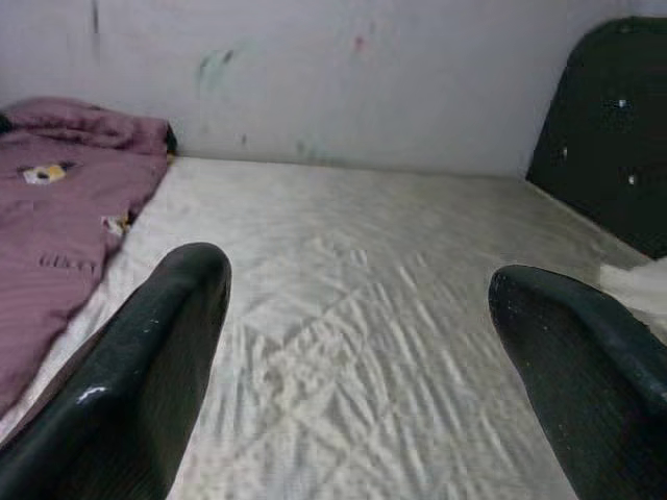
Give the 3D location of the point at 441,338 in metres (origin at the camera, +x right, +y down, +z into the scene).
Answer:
(0.178, 0.152, 0.719)

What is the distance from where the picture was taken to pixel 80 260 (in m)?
0.750

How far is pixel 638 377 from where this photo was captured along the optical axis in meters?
0.061

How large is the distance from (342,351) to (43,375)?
409 mm

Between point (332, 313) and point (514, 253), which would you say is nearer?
point (332, 313)

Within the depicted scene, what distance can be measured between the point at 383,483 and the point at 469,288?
0.487 metres

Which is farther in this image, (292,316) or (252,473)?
(292,316)

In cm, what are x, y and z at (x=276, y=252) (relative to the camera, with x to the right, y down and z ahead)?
(-12.5, 0.8, 89.4)

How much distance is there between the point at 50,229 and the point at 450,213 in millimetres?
965

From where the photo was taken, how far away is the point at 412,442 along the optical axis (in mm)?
533

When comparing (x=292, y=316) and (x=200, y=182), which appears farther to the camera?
(x=200, y=182)

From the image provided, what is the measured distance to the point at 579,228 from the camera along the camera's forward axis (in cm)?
124.3

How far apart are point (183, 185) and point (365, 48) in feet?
2.240

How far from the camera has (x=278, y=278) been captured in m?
0.814

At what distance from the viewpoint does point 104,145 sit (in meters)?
1.178

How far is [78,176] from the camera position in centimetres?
102.0

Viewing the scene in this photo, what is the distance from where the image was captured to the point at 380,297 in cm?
80.0

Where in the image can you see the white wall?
(365, 73)
